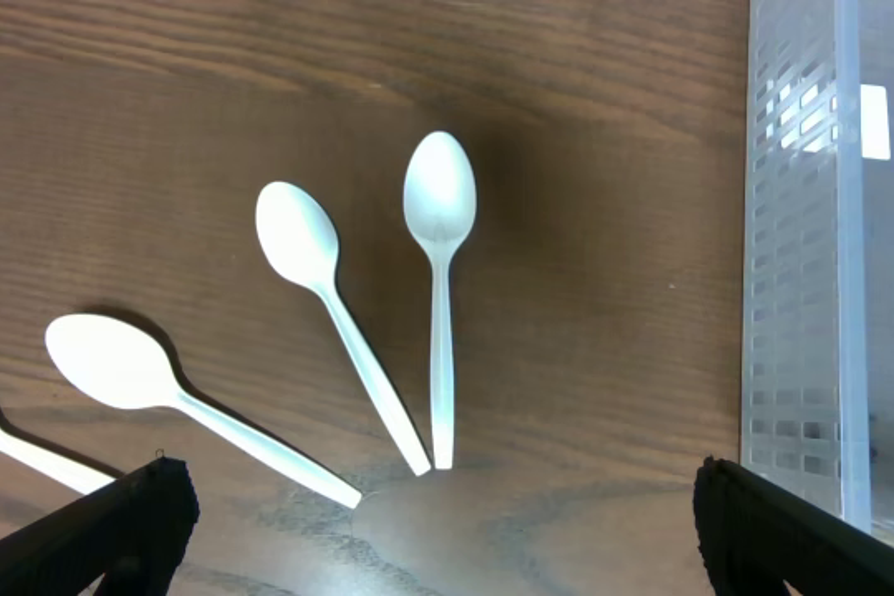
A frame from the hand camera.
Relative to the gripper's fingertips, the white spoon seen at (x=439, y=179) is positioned zero inches right, zero inches up and eight inches forward.
